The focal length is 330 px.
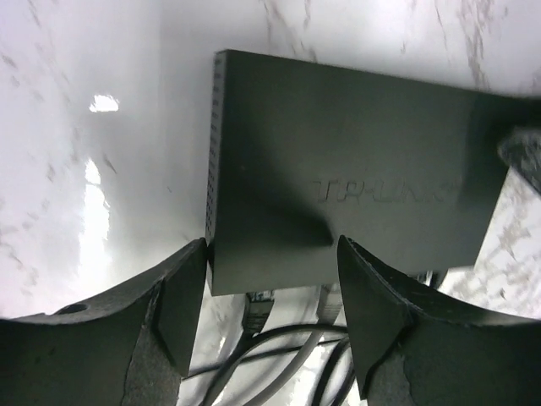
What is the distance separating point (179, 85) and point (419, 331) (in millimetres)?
120

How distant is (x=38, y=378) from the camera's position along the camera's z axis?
1.92 inches

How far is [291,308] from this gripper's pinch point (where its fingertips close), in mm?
63

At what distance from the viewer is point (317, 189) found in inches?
5.61

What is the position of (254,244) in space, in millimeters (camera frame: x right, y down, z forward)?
(-9, 17, 141)

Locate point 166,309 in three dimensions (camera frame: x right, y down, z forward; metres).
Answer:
(-0.031, 0.030, 0.093)

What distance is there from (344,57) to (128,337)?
0.141m

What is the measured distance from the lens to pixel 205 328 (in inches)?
7.03

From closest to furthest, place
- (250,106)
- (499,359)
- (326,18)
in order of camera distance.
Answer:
(499,359) → (250,106) → (326,18)

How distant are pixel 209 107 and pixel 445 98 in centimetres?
10.7

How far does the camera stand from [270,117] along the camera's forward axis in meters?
0.125

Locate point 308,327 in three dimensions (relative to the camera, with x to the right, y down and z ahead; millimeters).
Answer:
(20, 73, 197)

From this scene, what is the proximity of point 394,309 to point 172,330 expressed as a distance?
64 mm

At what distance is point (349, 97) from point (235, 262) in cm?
8.3

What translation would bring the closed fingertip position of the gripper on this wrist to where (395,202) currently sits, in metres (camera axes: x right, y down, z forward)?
(0.060, -0.020, 0.011)

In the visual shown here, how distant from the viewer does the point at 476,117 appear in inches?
6.32

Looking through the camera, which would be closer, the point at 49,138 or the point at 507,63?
the point at 49,138

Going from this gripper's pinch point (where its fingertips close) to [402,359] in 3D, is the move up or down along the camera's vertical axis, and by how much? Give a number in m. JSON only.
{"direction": "down", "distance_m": 0.017}

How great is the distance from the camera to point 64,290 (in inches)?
5.75

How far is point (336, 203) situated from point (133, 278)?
8.9 cm

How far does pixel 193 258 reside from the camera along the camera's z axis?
122 millimetres

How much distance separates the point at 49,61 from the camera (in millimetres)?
116

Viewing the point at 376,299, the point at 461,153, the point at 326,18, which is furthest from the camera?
the point at 461,153

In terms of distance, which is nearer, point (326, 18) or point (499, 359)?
point (499, 359)

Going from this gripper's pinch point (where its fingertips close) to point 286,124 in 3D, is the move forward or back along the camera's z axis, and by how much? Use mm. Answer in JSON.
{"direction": "back", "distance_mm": 22}

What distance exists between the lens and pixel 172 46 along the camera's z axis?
128 mm
